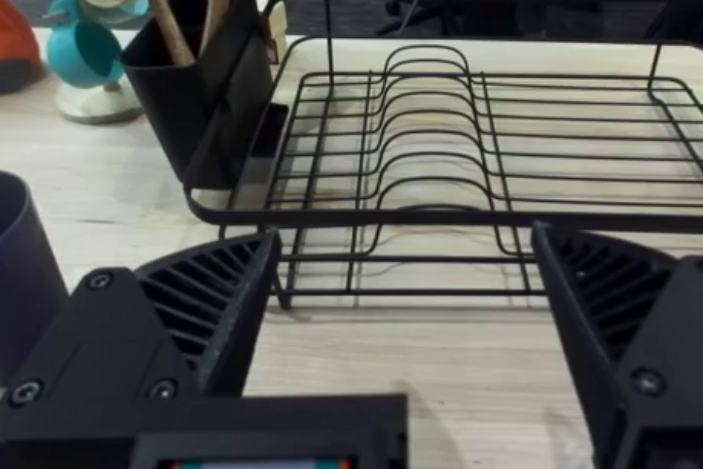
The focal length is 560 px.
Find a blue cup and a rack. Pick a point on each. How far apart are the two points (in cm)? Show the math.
Blue cup: pixel (83, 49), depth ≈ 46.3 cm
Rack: pixel (441, 146), depth ≈ 48.5 cm
Difference in the image plane ≈ 30.8 cm
Depth difference = 48.5 - 46.3 = 2.2 cm
Distance = sqrt(difference in the image plane^2 + depth difference^2) = sqrt(30.8^2 + 2.2^2) = 30.9 cm
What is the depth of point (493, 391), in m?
0.31
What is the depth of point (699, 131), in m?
0.50
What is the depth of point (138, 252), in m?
0.39
